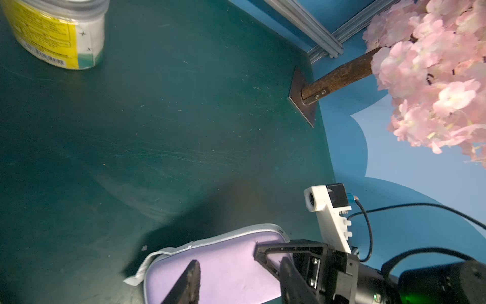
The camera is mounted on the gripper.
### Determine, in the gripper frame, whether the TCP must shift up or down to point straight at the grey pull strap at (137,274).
down

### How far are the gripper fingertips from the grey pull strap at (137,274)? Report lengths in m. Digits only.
0.182

